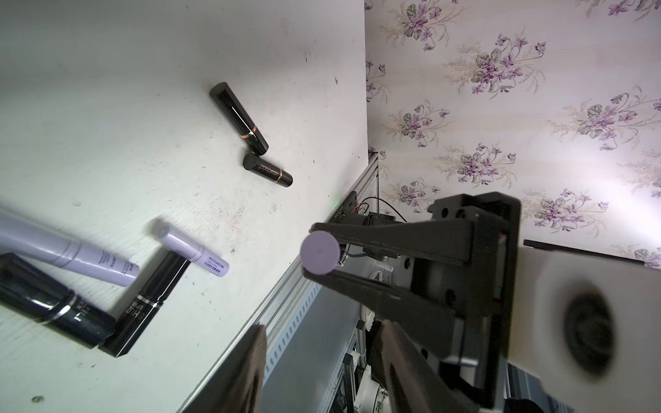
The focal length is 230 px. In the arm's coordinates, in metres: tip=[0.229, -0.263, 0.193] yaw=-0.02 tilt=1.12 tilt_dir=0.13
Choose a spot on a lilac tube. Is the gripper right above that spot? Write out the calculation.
Lilac tube: at (319, 252)
Spot straight below the gripper: (108, 239)
Offset right in the image ≈ 0.009 m
Offset up in the image ≈ 0.029 m (measured in the arm's xy plane; from this camera angle, the point appears below the landing spot)
Image right, in the arm's axes = (cos(yaw), sin(yaw)) = (cos(-0.02), sin(-0.02)) = (1.000, -0.020)
Image up, in the arm's axes = (-sin(yaw), cos(yaw)) = (0.020, 1.000)
Move = offset right · image right + offset up · image up = 0.009 · (1.000, -0.020) + 0.029 · (0.020, 1.000) = (0.010, 0.029) m
New position = tip + move = (0.229, -0.263) + (0.010, 0.029) = (0.239, -0.234) m
Length of the move = √(0.010² + 0.029²) = 0.031 m
Lined up (within 0.02 m)? 0.031 ≥ 0.02, so no
